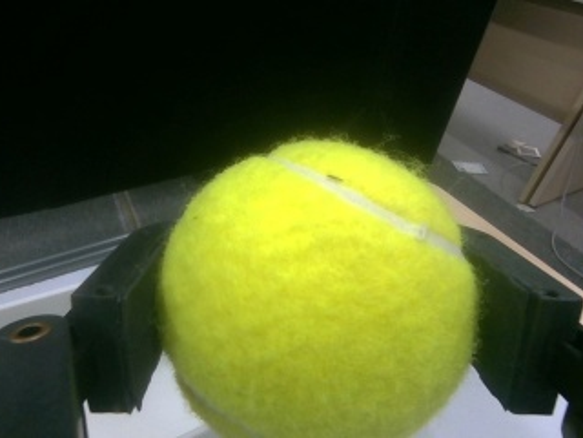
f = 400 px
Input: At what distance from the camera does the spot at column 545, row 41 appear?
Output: It's 141 cm away.
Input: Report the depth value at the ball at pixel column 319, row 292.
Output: It's 7 cm away.
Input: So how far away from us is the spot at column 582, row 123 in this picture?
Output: Estimated at 137 cm.
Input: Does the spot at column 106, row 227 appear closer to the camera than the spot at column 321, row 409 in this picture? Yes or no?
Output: no
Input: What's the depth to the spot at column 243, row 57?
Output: The spot at column 243, row 57 sits about 112 cm away.
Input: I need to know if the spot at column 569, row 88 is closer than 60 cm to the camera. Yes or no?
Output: no
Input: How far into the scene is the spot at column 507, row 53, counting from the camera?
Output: 154 cm, roughly.
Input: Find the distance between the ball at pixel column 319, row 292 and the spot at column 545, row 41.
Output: Just about 172 cm.
